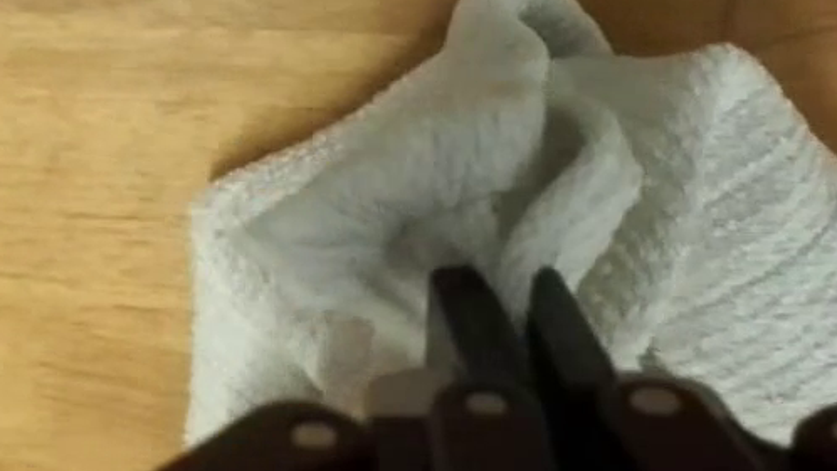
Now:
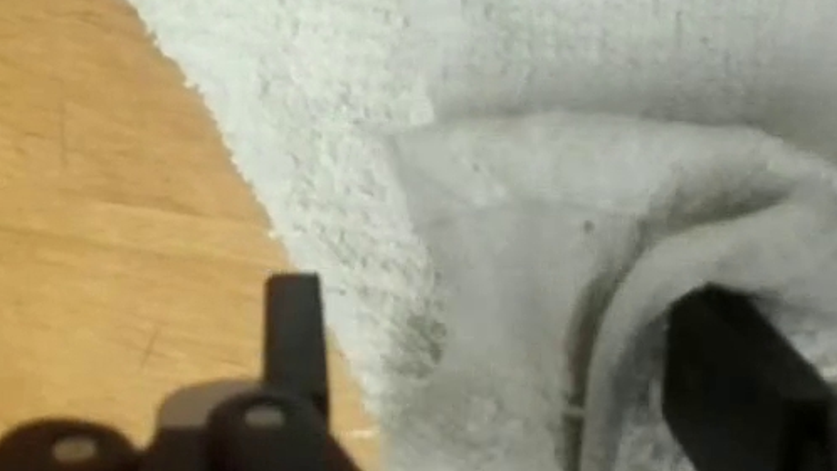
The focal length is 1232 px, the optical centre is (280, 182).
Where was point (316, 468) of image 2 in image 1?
on the gripper
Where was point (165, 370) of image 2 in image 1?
out of view
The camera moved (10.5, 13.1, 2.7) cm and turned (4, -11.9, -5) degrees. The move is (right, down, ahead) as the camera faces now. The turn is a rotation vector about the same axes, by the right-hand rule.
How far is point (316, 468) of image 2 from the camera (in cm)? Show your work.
Same point in image 1: it moves with the camera, so can't triangulate
Estimated depth ≈ 11.5 cm
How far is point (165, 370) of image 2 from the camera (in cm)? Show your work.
Same point in image 1: out of view, so can't triangulate
Estimated depth ≈ 28.6 cm
